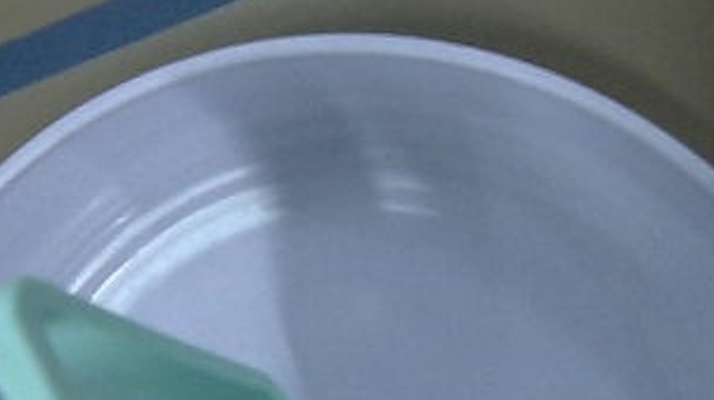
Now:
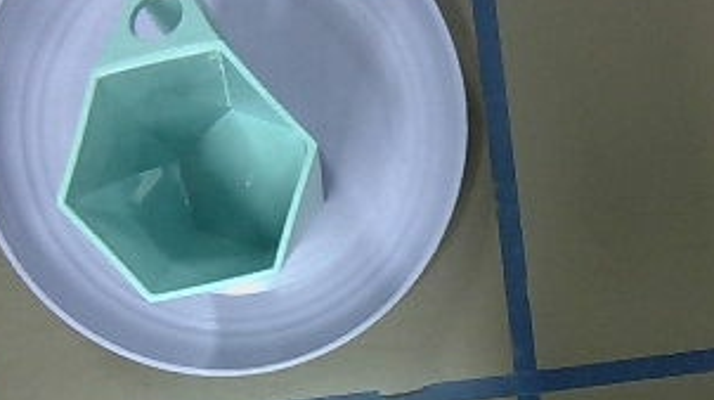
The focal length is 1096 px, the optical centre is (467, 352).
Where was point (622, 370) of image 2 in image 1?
out of view
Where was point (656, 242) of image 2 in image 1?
out of view
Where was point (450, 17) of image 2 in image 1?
out of view
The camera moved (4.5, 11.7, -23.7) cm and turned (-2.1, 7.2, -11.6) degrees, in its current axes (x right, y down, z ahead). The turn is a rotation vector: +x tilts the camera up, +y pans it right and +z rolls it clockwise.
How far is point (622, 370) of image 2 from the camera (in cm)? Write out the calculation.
Match in image 1: out of view, so can't triangulate
Depth by eye ≈ 47.8 cm
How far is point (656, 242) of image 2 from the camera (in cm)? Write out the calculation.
Match in image 1: out of view, so can't triangulate
Depth by eye ≈ 47.1 cm
